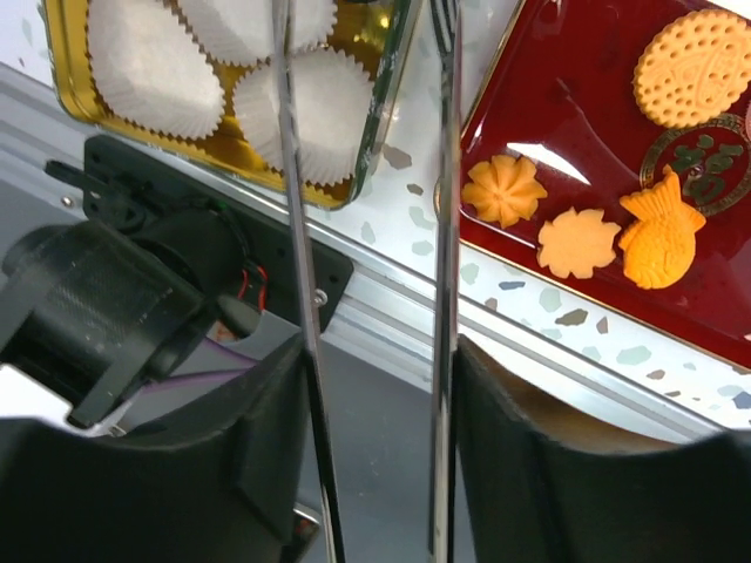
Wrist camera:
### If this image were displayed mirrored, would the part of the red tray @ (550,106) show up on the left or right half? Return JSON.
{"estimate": "left"}

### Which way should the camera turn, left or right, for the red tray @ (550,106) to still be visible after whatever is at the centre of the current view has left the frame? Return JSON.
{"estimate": "right"}

